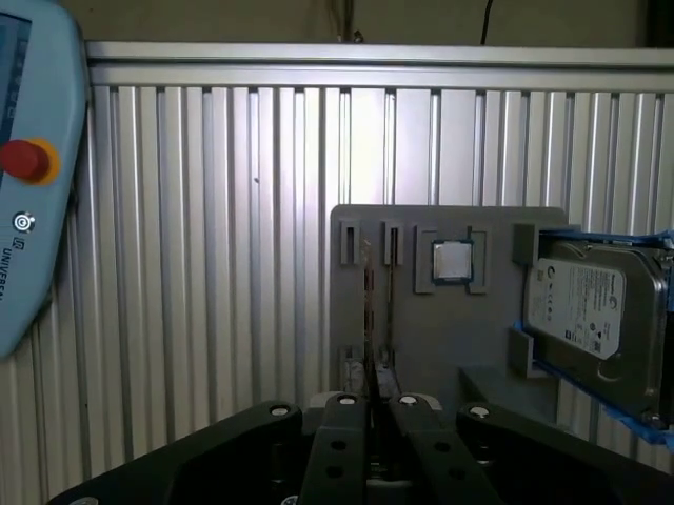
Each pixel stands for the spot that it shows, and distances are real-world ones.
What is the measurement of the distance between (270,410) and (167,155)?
0.311m

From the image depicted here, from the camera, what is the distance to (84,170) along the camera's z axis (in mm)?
357

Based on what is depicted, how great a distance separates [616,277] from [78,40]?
0.423 m

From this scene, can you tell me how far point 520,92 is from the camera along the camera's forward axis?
35.8 cm

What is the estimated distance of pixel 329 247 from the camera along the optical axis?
0.366m

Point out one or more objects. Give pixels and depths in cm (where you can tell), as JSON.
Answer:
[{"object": "ram", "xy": [365, 305]}, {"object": "ribbed metal table", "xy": [211, 262], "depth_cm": 36.8}, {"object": "grey holder", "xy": [442, 337], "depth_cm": 36.8}]

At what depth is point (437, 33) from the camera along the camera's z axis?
2.488ft

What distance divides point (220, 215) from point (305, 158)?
0.089 m

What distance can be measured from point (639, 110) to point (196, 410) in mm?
479

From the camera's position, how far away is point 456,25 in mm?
758

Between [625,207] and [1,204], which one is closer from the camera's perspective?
[1,204]

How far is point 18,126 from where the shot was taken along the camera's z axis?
1.058 ft

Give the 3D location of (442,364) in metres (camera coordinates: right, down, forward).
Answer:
(0.094, 0.095, 0.370)

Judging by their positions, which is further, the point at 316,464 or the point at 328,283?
the point at 328,283

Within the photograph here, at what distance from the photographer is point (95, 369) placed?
0.374m

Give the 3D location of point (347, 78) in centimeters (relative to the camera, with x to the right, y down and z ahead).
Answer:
(0.8, -15.3, 35.3)

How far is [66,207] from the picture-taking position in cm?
36.0

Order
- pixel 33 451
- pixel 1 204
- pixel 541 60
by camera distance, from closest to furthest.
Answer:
pixel 1 204 < pixel 541 60 < pixel 33 451
